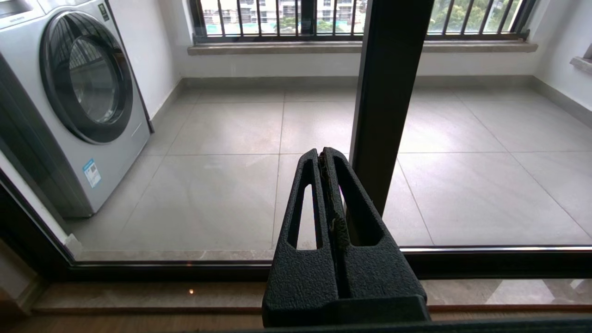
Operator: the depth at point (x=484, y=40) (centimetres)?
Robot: That's 207.5 centimetres.
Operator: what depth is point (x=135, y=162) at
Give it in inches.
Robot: Around 56.5 inches.
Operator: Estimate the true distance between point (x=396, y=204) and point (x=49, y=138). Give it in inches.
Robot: Just about 50.4 inches.
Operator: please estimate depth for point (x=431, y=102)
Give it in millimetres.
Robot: Estimated at 1889 millimetres.
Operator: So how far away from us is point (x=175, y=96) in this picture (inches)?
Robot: It's 75.2 inches away.
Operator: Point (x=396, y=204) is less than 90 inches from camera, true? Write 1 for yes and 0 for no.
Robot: 1
